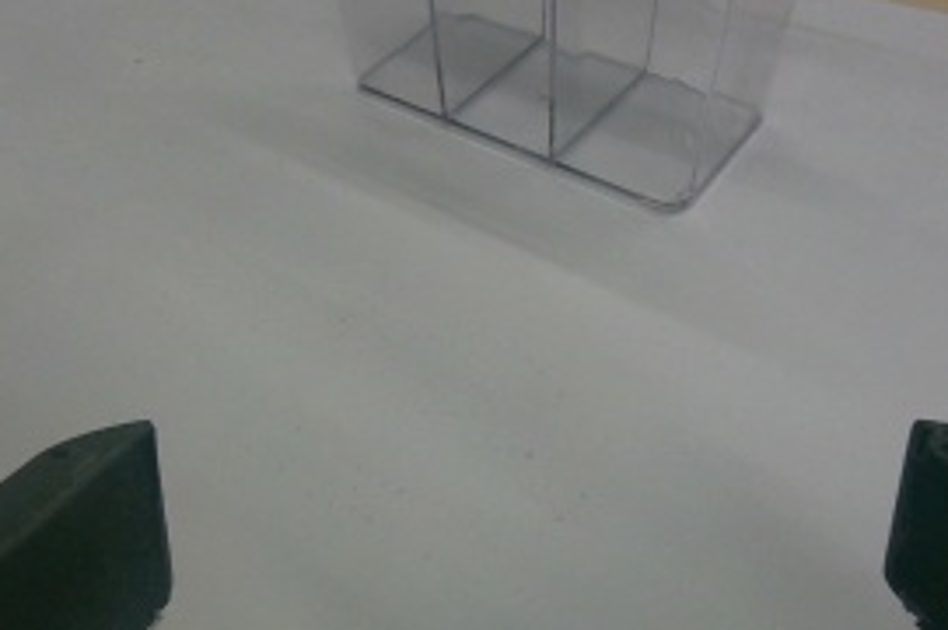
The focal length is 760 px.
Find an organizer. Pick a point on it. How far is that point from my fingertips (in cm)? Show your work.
Where the fingertips would meet: pixel (513, 445), depth: about 11.2 cm
Organizer: pixel (599, 75), depth: about 19.7 cm
Ahead = object depth - fingertip depth = 19.7 - 11.2 = 8.5 cm
Right of the fingertips: about 2.9 cm
Down from the fingertips: about -9.1 cm
Distance = sqrt(ahead^2 + right^2 + down^2) = sqrt(8.5^2 + 2.9^2 + (-9.1)^2) = 12.8 cm
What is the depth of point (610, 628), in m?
0.152
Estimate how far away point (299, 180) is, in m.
0.242
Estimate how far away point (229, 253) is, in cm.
22.5
